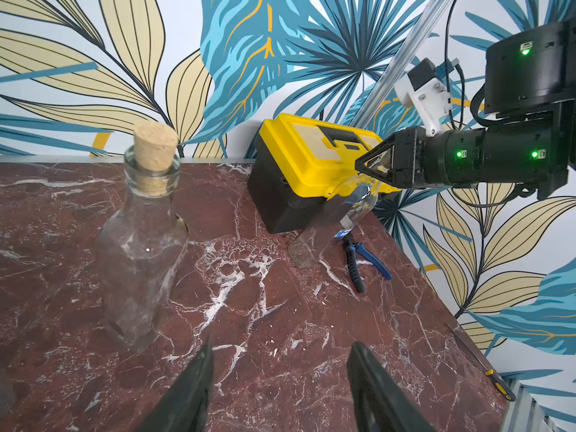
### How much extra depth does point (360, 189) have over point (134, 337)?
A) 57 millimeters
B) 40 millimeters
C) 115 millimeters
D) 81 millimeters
C

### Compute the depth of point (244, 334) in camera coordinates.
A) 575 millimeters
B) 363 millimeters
B

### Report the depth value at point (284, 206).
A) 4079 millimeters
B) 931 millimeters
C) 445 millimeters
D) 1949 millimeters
C

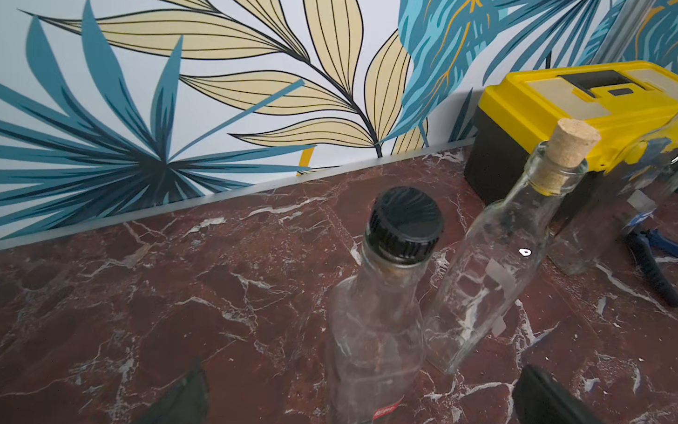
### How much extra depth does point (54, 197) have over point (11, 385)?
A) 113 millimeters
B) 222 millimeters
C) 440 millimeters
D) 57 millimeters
A

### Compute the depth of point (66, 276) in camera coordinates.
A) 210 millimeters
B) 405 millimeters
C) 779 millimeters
B

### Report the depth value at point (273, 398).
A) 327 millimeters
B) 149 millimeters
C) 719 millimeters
A

